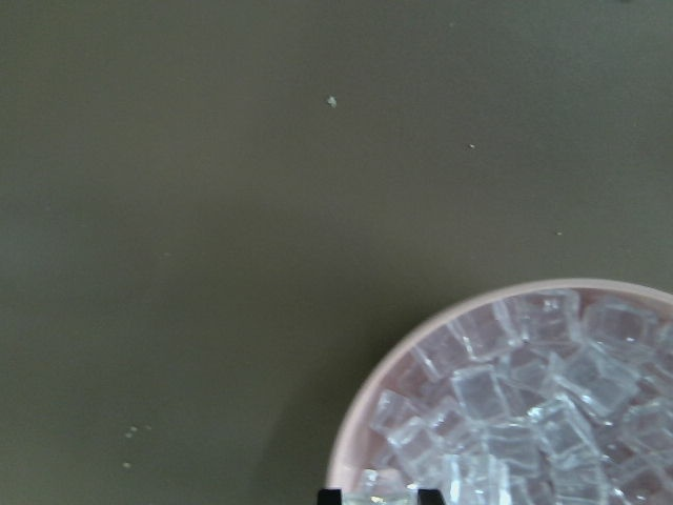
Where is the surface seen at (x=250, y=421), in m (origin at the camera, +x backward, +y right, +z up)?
(-0.304, -0.054, -0.107)

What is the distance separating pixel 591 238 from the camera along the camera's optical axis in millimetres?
277

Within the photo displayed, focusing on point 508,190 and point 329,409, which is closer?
point 508,190

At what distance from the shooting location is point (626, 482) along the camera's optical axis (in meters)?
0.228

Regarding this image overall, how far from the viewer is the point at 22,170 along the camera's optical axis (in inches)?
11.91

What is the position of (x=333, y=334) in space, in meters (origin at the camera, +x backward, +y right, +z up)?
(-0.295, -0.002, -0.050)

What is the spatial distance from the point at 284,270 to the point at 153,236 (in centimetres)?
8.4

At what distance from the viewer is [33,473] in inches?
12.64

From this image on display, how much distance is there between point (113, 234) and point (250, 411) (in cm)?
14.0

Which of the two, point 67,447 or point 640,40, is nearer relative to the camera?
point 640,40

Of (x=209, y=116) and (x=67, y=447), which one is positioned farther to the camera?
(x=67, y=447)

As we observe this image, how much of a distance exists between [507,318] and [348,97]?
6.05 inches

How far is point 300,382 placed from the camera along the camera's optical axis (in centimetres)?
29.9

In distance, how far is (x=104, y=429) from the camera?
31.4 cm

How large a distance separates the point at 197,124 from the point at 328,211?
94 mm

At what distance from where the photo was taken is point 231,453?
1.007ft

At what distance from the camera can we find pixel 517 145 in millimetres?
276

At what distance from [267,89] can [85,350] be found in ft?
0.656

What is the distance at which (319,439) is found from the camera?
0.301m

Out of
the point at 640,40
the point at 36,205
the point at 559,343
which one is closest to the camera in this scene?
the point at 559,343

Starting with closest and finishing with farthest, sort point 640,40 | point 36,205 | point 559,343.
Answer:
point 559,343
point 640,40
point 36,205

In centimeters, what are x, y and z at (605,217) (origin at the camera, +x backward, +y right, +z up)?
(-27.5, 15.2, 1.9)

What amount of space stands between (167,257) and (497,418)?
20.7cm
